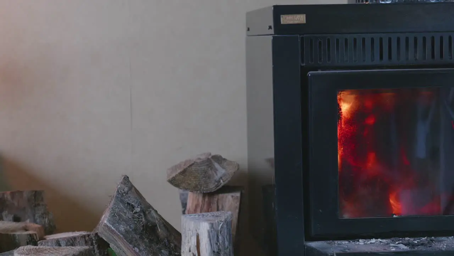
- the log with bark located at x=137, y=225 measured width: 0.14 m
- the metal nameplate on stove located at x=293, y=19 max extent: 0.06 m
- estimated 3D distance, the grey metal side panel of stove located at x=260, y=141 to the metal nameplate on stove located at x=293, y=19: 0.35 m
